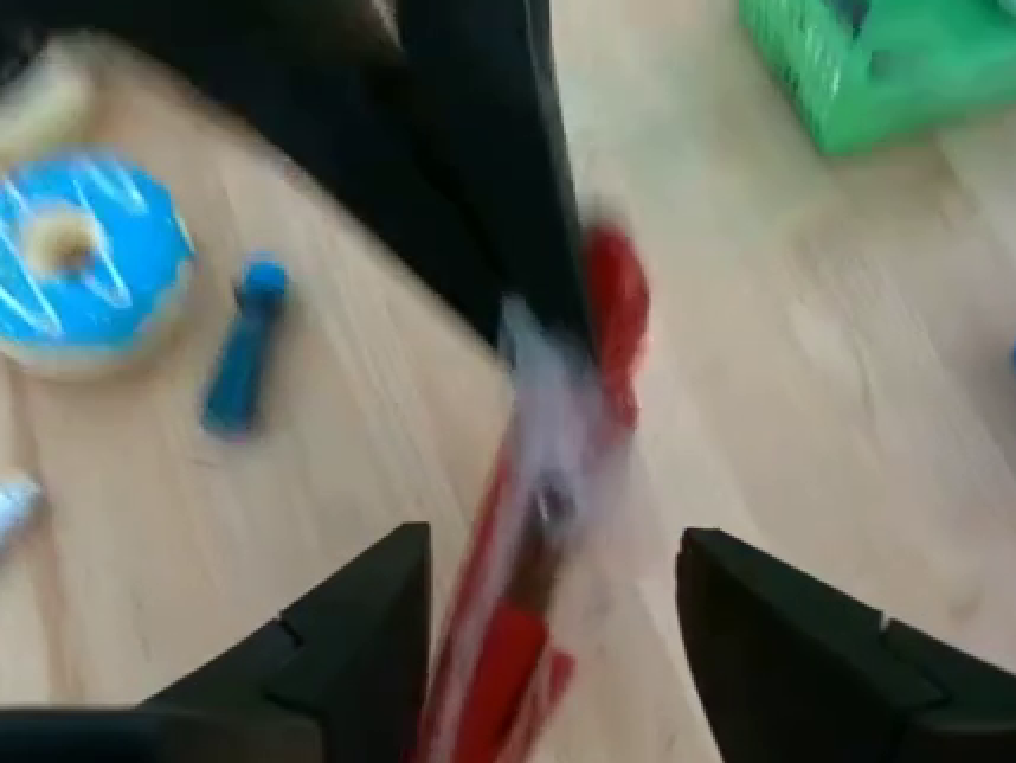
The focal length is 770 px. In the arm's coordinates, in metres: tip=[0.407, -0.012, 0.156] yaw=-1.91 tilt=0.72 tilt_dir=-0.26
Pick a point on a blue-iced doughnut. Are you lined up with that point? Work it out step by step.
Blue-iced doughnut: pixel (76, 259)
Going straight down, the gripper lands at: (551, 549)
Offset right in the picture ≈ -0.165 m
Offset up in the picture ≈ 0.130 m
Picture right, in the arm's axes = (cos(yaw), sin(yaw)) = (cos(-1.91), sin(-1.91)) = (-0.333, -0.943)
Picture up, in the arm's axes = (-sin(yaw), cos(yaw)) = (0.943, -0.333)
Move = offset right × picture right + offset up × picture up = -0.165 × (-0.333, -0.943) + 0.130 × (0.943, -0.333) = (0.178, 0.112) m
Goal = tip + move = (0.407, -0.012) + (0.178, 0.112) = (0.585, 0.100) m
Distance to move = √(0.178² + 0.112²) = 0.210 m
Lined up (within 0.02 m)? 0.210 ≥ 0.02, so no
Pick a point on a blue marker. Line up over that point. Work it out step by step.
Blue marker: pixel (228, 415)
Going straight down, the gripper lands at: (551, 549)
Offset right in the picture ≈ -0.107 m
Offset up in the picture ≈ 0.072 m
Picture right, in the arm's axes = (cos(yaw), sin(yaw)) = (cos(-1.91), sin(-1.91)) = (-0.333, -0.943)
Picture up, in the arm's axes = (-sin(yaw), cos(yaw)) = (0.943, -0.333)
Move = offset right × picture right + offset up × picture up = -0.107 × (-0.333, -0.943) + 0.072 × (0.943, -0.333) = (0.104, 0.077) m
Goal = tip + move = (0.407, -0.012) + (0.104, 0.077) = (0.511, 0.065) m
Distance to move = √(0.104² + 0.077²) = 0.129 m
Already lined up (within 0.02 m)? 0.129 ≥ 0.02, so no
